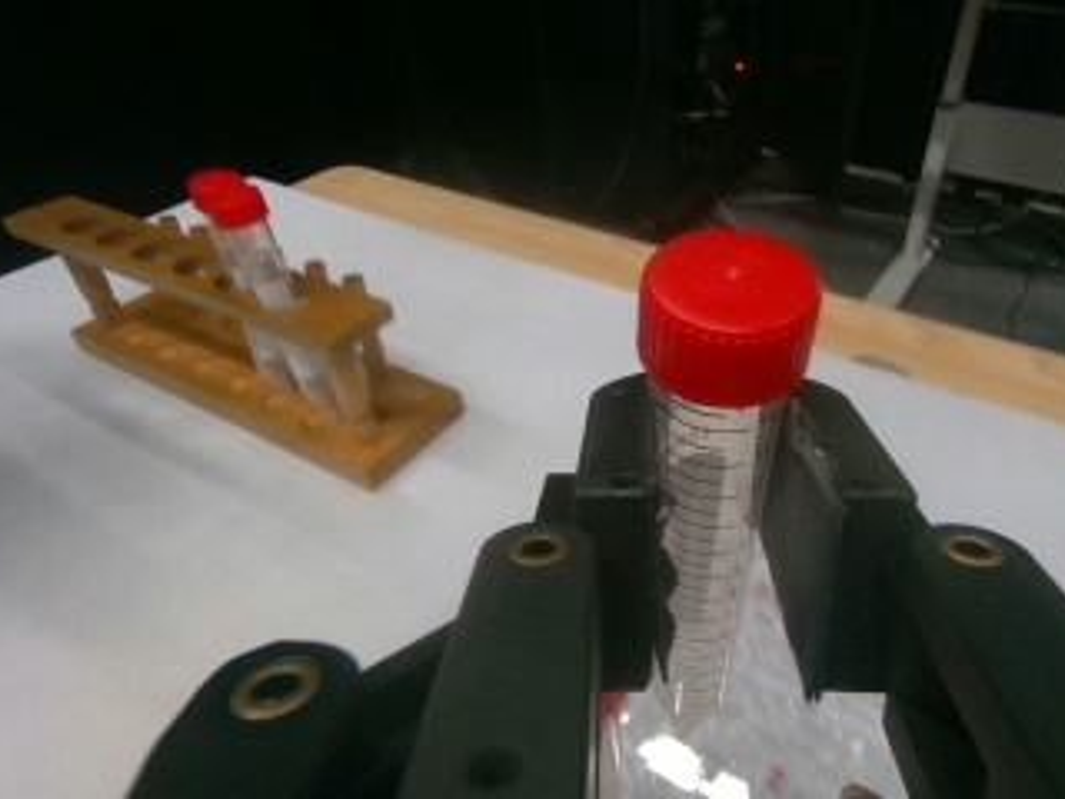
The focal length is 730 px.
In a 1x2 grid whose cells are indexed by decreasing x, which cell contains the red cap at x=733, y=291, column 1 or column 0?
Column 0
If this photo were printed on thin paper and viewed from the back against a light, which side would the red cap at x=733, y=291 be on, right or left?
Left
